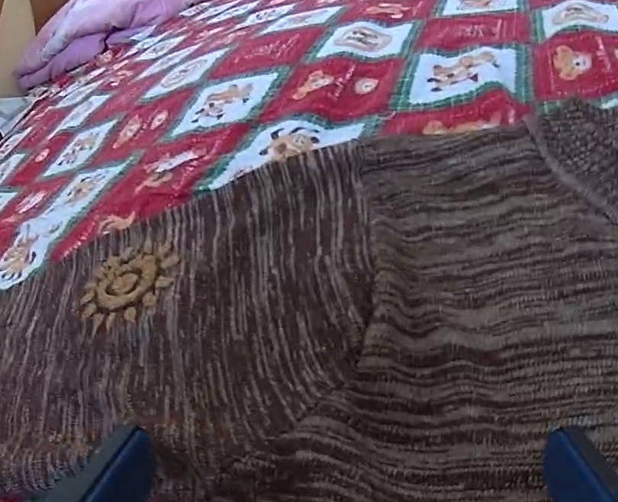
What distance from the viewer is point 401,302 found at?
154 millimetres

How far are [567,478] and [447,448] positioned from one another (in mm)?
38

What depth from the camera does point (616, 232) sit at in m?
0.14

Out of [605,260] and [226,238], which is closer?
[605,260]

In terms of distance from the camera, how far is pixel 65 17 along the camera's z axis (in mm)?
920

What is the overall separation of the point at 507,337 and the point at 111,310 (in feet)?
0.55

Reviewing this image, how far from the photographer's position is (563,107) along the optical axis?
194 millimetres

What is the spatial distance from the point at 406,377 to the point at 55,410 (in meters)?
0.14

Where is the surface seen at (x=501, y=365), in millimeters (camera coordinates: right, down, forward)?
(56, 33, 126)

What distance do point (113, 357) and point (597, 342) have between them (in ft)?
0.59

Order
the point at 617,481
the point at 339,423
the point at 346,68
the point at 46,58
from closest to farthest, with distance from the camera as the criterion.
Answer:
the point at 617,481 → the point at 339,423 → the point at 346,68 → the point at 46,58

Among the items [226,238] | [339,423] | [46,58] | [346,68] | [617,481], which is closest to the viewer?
[617,481]

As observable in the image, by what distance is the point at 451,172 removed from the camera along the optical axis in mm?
195

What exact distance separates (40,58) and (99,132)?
2.504ft

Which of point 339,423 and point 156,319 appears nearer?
point 339,423

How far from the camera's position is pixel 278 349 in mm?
157

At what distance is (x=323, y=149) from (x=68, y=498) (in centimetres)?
20.0

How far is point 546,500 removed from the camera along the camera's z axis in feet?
0.30

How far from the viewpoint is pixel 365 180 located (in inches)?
8.35

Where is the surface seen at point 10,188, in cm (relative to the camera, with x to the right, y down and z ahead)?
(-33.6, -7.7, 44.3)

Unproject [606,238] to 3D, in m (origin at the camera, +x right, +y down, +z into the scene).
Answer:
(0.102, -0.006, 0.138)

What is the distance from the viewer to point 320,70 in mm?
352
